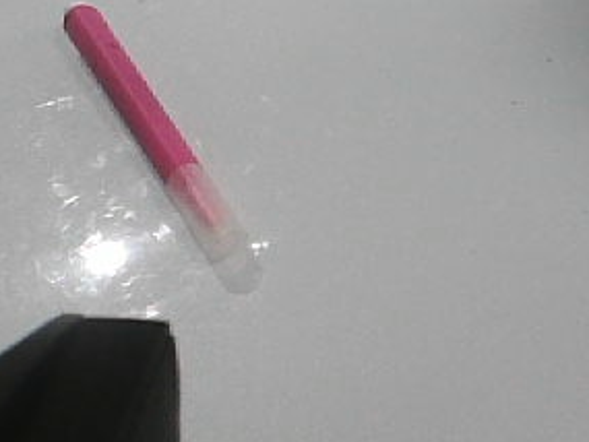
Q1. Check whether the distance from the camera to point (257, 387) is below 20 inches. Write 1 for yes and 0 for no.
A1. 1

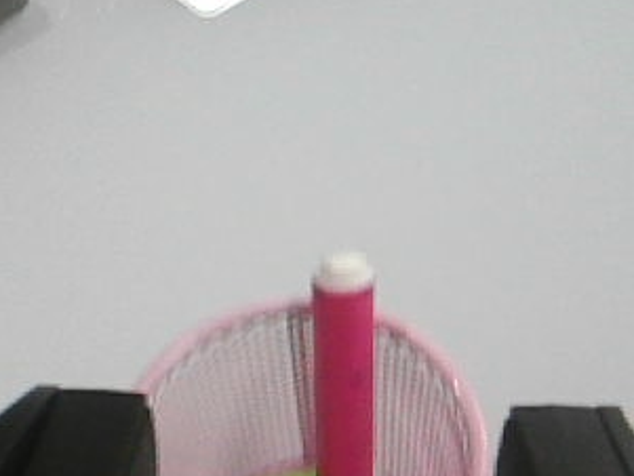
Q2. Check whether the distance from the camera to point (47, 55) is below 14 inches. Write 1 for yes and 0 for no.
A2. 0

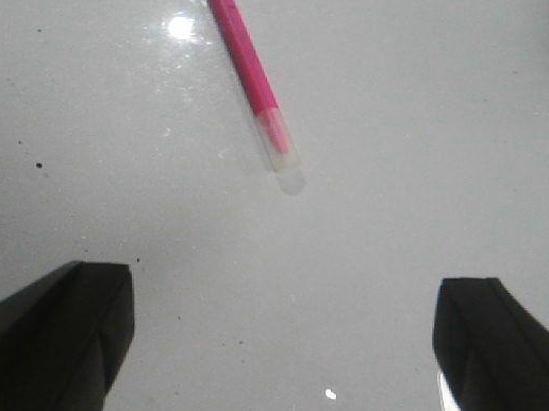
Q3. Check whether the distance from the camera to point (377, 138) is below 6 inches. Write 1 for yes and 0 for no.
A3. 0

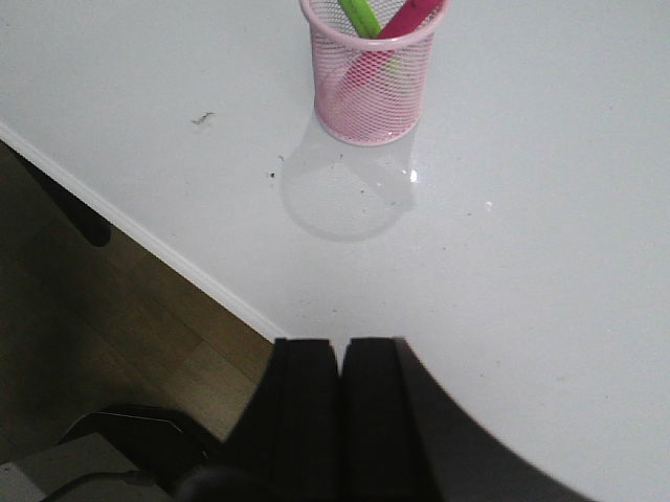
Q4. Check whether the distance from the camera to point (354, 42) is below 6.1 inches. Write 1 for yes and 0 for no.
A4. 0

